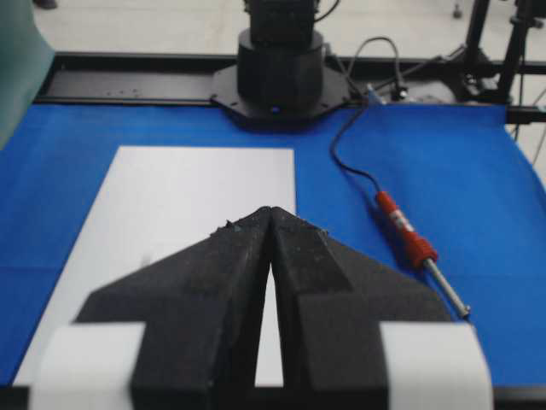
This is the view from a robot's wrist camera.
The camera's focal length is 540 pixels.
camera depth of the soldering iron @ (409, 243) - 49.6 centimetres
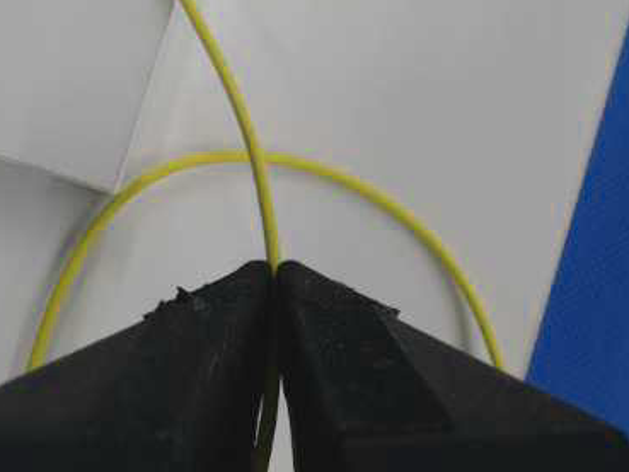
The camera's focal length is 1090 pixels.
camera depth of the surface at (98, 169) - 18.8 centimetres
